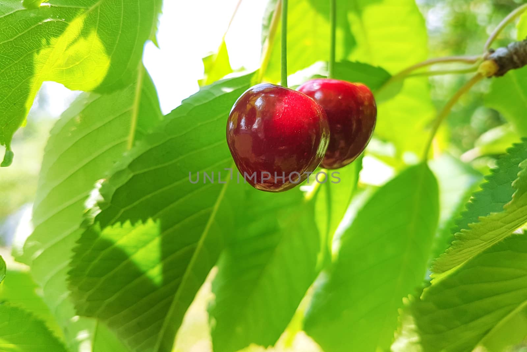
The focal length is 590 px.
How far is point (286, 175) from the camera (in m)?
0.12
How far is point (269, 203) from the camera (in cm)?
16.9
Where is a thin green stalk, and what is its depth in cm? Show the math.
Pixel: (429, 63)
Opposite edges: (376, 90), (480, 55)
Span in pixels = √((480 − 376)² + (90 − 55)²) = 110 px
Actual span ≈ 3.3 cm
Distance = focal length × actual span / span in pixels = 590 × 3.3 / 110 = 17.7 cm
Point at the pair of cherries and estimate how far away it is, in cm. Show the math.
Pixel: (298, 130)
Opposite edges: (231, 150), (376, 107)
Span in pixels = √((376 − 231)² + (150 − 107)²) = 151 px
Actual span ≈ 3.2 cm
Distance = focal length × actual span / span in pixels = 590 × 3.2 / 151 = 12.5 cm
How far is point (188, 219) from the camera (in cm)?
15.1
